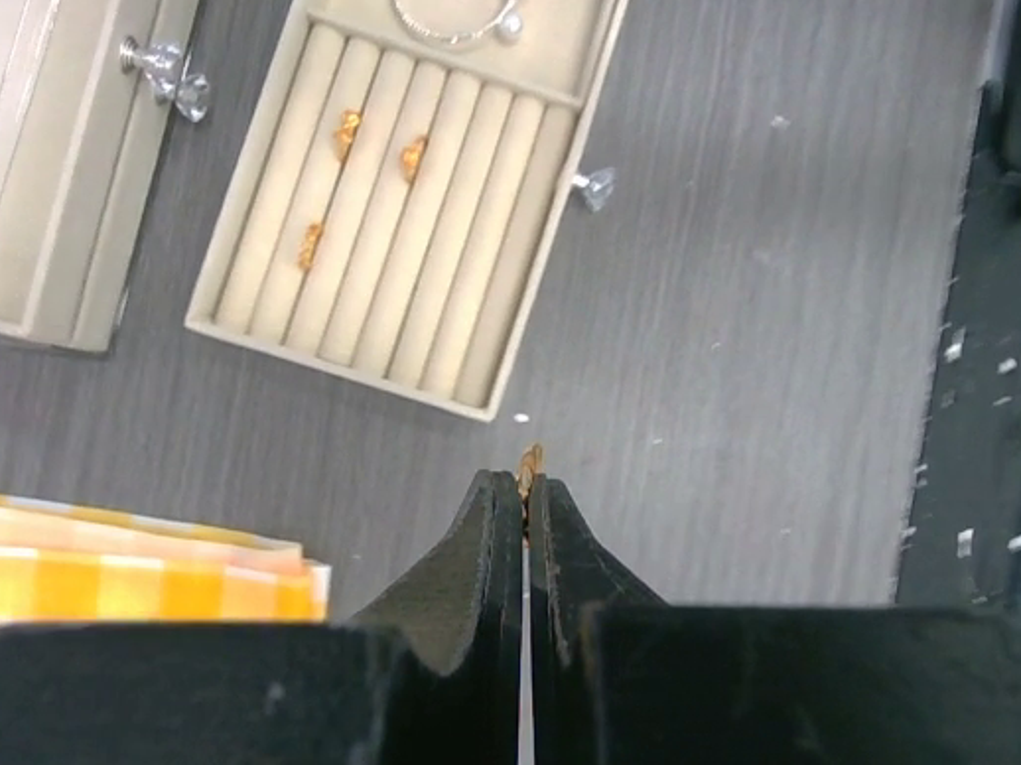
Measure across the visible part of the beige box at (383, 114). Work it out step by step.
Physical size ≈ 13.4 cm
Edges: (269, 76), (574, 177)
Size in pixels = √((574 - 269)² + (177 - 76)²) = 321 px
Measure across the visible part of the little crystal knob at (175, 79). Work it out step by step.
Physical size ≈ 4.2 cm
Edges: (130, 37), (207, 110)
Size in pixels = √((207 - 130)² + (110 - 37)²) = 106 px
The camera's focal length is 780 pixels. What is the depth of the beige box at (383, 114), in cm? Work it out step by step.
Distance from the camera = focal length · physical size / size in pixels = 780 · 13.4 / 321 = 32.6 cm
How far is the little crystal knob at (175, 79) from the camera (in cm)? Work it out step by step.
Distance from the camera = focal length · physical size / size in pixels = 780 · 4.2 / 106 = 30.9 cm
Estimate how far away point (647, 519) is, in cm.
35.8
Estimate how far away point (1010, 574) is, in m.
0.371
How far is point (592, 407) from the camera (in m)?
0.356
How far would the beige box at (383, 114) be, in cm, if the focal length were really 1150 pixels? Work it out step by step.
Distance from the camera = focal length · physical size / size in pixels = 1150 · 13.4 / 321 = 48.0 cm
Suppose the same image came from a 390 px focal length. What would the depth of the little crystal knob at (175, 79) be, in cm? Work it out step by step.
Distance from the camera = focal length · physical size / size in pixels = 390 · 4.2 / 106 = 15.5 cm
